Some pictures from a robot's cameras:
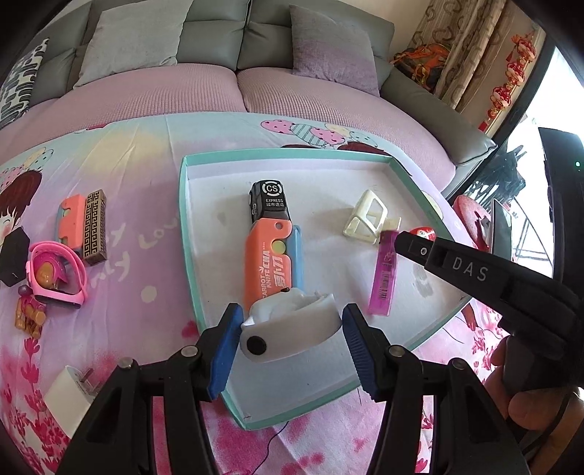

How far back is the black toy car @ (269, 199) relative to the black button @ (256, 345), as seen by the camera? 8.2 cm
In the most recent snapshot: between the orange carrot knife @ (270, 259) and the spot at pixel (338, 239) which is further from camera the spot at pixel (338, 239)
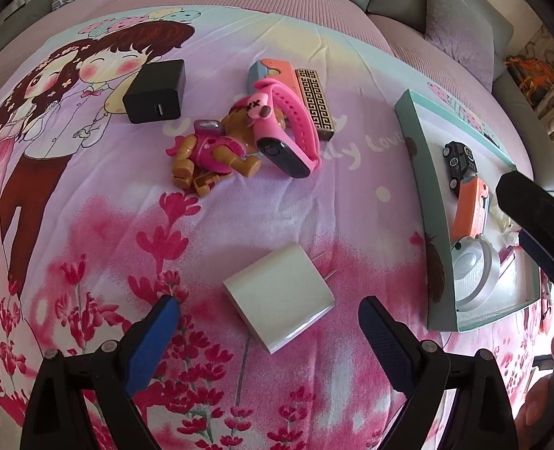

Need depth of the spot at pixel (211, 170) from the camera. 13.0 cm
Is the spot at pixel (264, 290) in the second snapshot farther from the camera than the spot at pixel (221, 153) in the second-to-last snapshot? no
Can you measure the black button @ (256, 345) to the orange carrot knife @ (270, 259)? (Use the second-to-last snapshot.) 6.3 cm
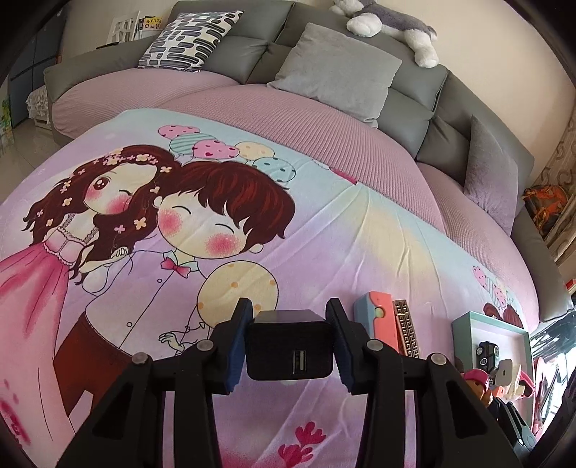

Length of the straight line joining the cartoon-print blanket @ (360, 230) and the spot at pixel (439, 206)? 46.1 cm
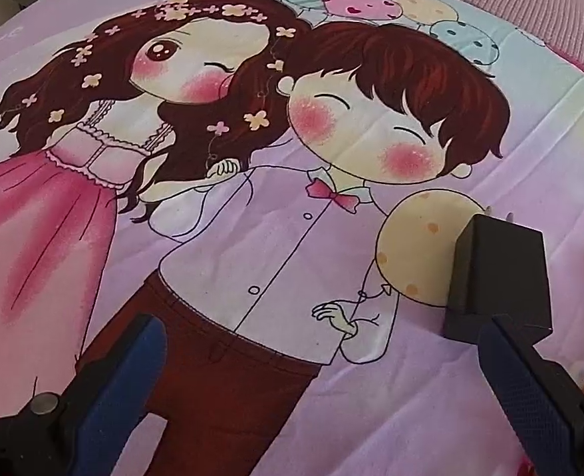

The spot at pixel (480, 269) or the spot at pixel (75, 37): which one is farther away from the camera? the spot at pixel (75, 37)
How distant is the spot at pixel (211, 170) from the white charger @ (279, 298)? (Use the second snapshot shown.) 8.1 cm
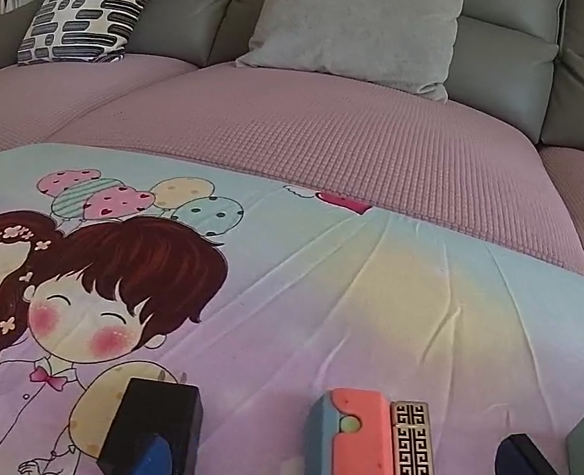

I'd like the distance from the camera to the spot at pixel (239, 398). 21.5 cm
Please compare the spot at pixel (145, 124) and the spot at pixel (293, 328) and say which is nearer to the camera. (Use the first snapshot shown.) the spot at pixel (293, 328)
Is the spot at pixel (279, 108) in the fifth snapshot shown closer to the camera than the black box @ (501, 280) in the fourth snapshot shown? no
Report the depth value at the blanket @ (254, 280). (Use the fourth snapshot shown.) 17.2 cm
